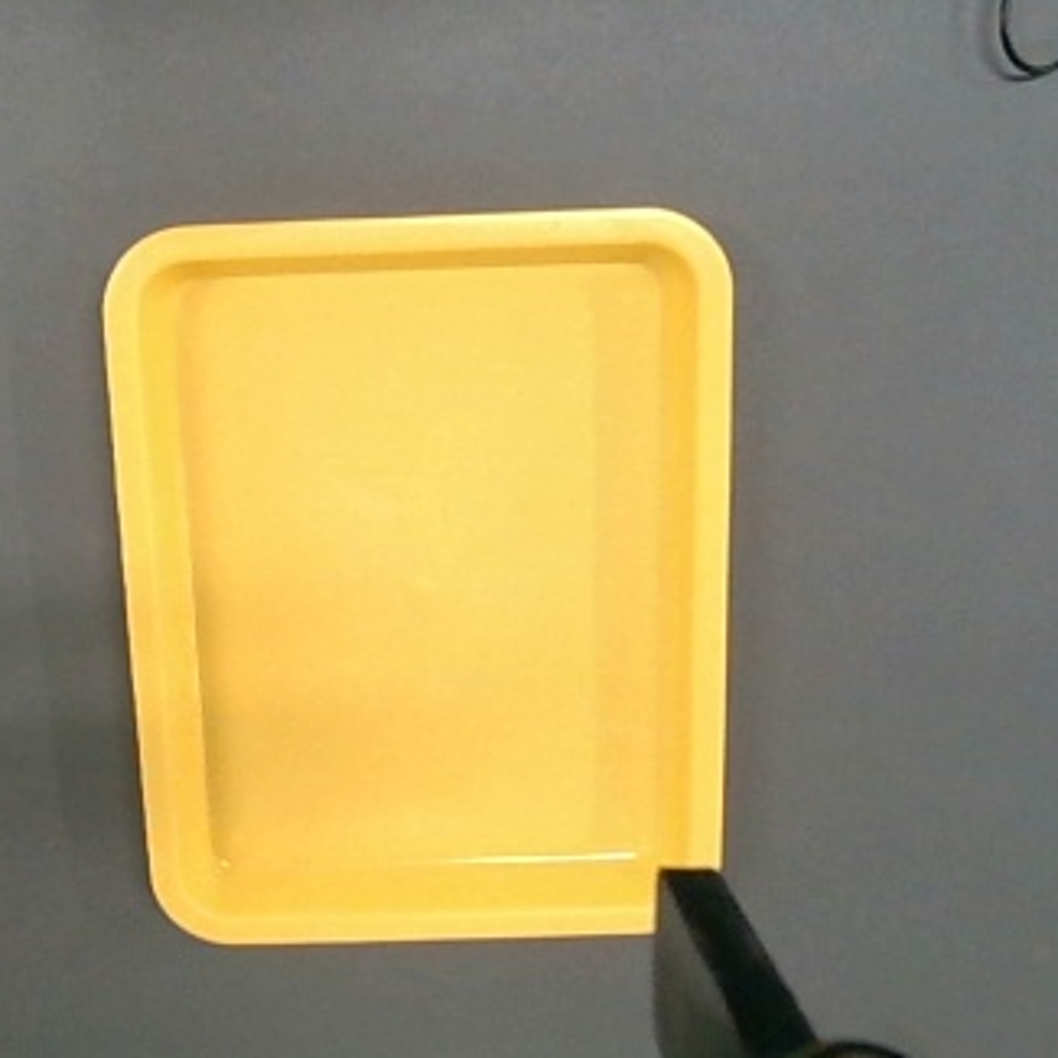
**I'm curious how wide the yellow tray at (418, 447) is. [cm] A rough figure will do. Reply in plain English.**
About 26 cm across.

